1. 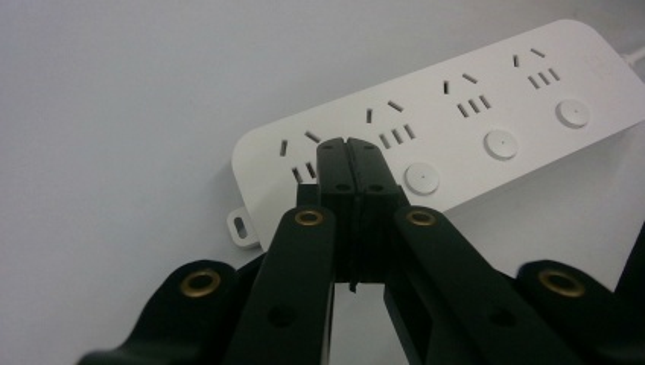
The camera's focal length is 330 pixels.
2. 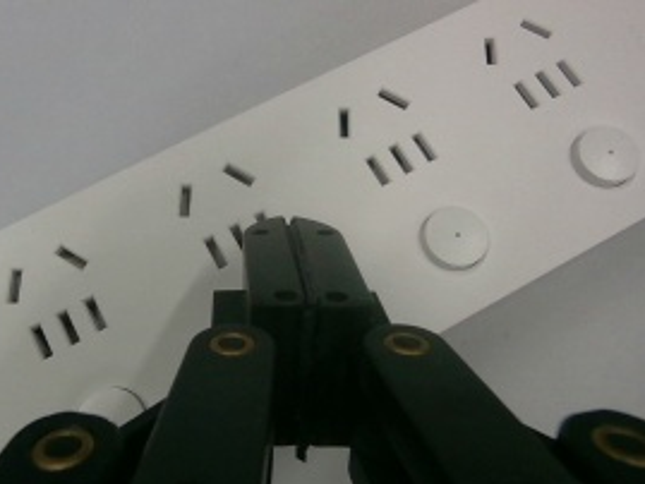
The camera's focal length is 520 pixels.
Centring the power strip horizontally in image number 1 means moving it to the left.
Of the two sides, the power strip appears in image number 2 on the right.
